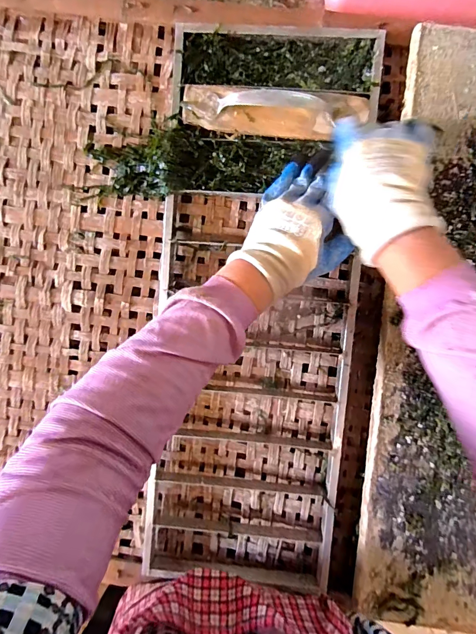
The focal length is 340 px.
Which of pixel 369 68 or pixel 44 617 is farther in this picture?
pixel 369 68

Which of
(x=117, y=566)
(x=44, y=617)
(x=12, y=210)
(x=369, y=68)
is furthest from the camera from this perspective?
(x=117, y=566)

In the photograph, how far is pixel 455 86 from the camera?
366 millimetres

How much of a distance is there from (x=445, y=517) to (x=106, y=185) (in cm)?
60.8

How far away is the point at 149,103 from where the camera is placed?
0.41 meters

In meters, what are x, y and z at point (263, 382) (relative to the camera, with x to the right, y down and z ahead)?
(0.033, 0.083, 0.474)

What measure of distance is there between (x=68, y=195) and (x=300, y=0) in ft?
1.47

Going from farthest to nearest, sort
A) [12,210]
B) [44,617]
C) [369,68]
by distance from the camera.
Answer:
[12,210], [369,68], [44,617]

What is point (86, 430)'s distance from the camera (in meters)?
0.26

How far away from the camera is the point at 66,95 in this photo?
415 millimetres

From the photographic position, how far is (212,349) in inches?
12.10

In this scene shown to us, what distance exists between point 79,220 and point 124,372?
0.876 ft

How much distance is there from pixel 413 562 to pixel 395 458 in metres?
0.14

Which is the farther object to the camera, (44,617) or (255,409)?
(255,409)

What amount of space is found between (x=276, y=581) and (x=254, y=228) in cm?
48.1

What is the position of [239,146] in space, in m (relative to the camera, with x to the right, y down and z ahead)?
(0.001, -0.213, 0.399)

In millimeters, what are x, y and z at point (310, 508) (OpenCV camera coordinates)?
(99, 256, 504)

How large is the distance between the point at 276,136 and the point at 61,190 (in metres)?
0.29

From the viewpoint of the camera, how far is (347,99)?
37.0cm

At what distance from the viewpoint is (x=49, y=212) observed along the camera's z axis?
440 mm

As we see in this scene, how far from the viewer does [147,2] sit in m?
0.39

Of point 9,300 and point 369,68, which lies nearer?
point 369,68

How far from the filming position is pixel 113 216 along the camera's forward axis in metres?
0.44
